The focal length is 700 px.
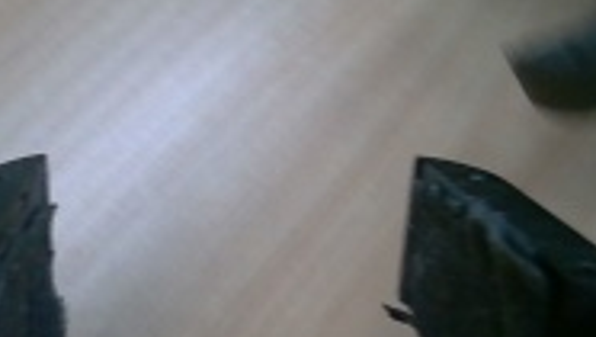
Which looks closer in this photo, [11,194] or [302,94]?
[11,194]

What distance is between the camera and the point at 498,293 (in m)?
0.084

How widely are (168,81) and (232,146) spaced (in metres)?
0.022

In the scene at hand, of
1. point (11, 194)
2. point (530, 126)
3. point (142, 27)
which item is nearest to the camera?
point (11, 194)

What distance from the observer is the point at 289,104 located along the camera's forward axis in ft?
0.577

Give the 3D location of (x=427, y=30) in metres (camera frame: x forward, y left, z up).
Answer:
(0.201, -0.034, 0.037)

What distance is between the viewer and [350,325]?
0.157 metres

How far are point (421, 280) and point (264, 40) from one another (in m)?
0.096

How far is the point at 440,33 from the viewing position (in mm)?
203

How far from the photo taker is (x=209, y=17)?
179 millimetres

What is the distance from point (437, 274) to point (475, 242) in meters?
0.012

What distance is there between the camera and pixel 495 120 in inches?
7.69

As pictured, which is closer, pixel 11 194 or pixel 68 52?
pixel 11 194

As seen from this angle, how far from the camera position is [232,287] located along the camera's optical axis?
0.495ft

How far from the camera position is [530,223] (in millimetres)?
86

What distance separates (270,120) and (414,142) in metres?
0.038

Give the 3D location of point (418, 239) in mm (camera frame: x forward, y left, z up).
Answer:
(104, -16, -10)

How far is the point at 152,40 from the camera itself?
0.171 metres

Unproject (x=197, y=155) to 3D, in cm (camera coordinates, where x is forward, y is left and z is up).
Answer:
(16.1, 2.4, 0.3)

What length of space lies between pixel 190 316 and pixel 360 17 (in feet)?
0.314

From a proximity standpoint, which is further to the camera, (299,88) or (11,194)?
(299,88)

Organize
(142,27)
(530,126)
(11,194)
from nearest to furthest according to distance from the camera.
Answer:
(11,194), (142,27), (530,126)

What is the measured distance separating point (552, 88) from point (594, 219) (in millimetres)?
51
